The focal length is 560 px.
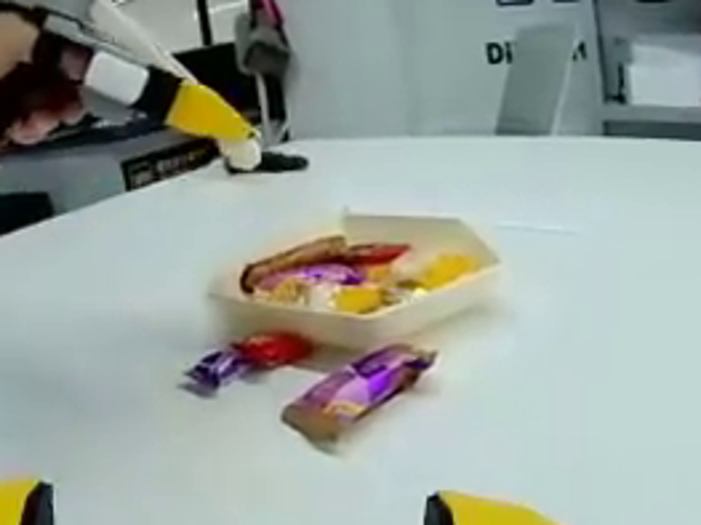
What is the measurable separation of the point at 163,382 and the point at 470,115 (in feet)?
8.609

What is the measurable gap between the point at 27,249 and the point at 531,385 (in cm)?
63.9

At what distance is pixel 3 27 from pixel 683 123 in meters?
2.377

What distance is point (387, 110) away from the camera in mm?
2790

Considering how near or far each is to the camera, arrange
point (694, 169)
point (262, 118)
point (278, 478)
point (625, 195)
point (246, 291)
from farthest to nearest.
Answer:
1. point (262, 118)
2. point (694, 169)
3. point (625, 195)
4. point (246, 291)
5. point (278, 478)

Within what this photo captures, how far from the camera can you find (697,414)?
237mm

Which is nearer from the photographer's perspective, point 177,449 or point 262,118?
point 177,449

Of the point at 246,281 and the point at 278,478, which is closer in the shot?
the point at 278,478

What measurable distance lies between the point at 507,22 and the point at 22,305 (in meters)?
2.595

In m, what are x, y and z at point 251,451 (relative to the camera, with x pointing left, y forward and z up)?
(0.044, 0.255, -0.091)

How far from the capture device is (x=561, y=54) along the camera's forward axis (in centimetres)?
143.6

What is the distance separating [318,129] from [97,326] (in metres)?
2.655

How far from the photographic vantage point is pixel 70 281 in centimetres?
51.1

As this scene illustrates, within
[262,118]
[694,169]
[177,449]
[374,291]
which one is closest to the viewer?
[177,449]

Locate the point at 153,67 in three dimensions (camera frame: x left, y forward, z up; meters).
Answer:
(0.106, 0.282, 0.108)

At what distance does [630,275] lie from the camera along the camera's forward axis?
0.403 meters

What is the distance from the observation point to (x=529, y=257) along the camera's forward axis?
1.530 ft

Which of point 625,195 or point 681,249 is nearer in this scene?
point 681,249

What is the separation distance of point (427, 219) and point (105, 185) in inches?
85.01

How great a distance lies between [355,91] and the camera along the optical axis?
2.806m

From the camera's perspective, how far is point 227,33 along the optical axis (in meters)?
3.542

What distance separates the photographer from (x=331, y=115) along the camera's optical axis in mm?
2896

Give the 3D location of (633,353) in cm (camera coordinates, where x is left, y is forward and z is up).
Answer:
(-17.1, 30.3, -5.4)
